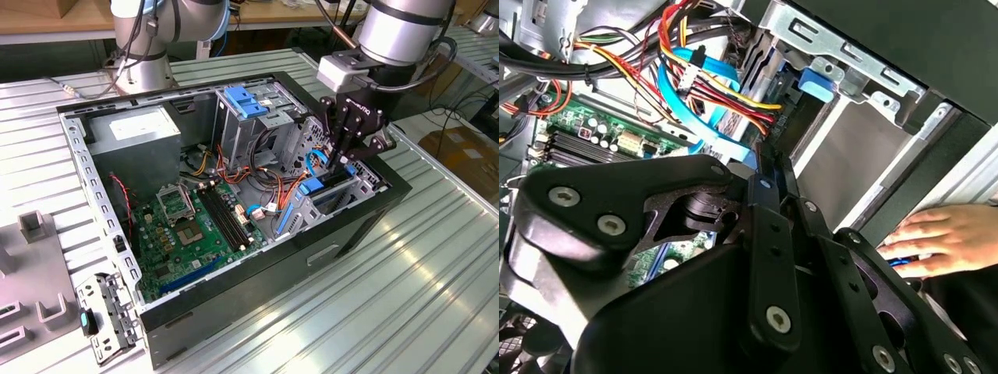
Which is closer to the camera if you compare the surface at column 646, row 316 and the surface at column 942, row 47?
a. the surface at column 942, row 47
b. the surface at column 646, row 316
b. the surface at column 646, row 316

Which is closer to the camera if you compare the surface at column 734, row 142 and the surface at column 575, row 149?
a. the surface at column 734, row 142
b. the surface at column 575, row 149
a. the surface at column 734, row 142

Which is closer to the camera if you compare the surface at column 832, row 181 and the surface at column 535, row 243?
a. the surface at column 832, row 181
b. the surface at column 535, row 243
b. the surface at column 535, row 243

Under 70 centimeters from the camera, the surface at column 968, row 229?
a. No
b. Yes
b. Yes

How far apart, point to point, are the surface at column 575, row 149 and the surface at column 968, row 229?
a. 463.7 centimeters
b. 99.0 centimeters
c. 45.8 centimeters
d. 214.3 centimeters
c. 45.8 centimeters

